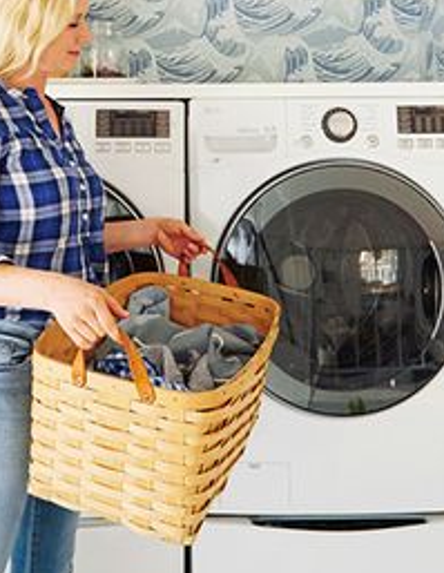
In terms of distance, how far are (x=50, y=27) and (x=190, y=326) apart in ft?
1.96

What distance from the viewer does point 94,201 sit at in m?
1.67

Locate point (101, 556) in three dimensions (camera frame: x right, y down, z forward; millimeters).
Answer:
(-275, 609, 2354)

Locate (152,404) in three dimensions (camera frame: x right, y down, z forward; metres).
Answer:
(-0.09, 0.16, 1.38)

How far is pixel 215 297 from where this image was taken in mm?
1851

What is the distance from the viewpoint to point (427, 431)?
2362mm

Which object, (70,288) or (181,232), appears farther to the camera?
(181,232)

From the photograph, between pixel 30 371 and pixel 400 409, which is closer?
pixel 30 371

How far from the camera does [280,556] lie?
2375mm

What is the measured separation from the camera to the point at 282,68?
10.9ft

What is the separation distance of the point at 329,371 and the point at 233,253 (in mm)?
343

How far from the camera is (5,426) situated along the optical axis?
1566mm

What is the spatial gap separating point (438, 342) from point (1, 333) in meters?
1.14

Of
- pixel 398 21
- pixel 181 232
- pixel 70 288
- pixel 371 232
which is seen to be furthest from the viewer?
pixel 398 21

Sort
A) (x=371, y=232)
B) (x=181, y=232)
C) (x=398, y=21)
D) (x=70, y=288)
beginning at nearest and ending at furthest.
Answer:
(x=70, y=288) < (x=181, y=232) < (x=371, y=232) < (x=398, y=21)

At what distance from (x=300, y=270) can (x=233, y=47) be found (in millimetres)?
1255

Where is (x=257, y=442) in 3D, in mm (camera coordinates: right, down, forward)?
(78, 349, 2346)

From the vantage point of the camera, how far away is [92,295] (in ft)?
4.53

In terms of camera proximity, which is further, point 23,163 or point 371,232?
point 371,232

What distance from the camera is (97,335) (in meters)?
1.38

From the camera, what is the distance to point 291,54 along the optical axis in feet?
10.9

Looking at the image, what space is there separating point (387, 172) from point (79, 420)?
112 cm

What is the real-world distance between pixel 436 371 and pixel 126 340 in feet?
3.77
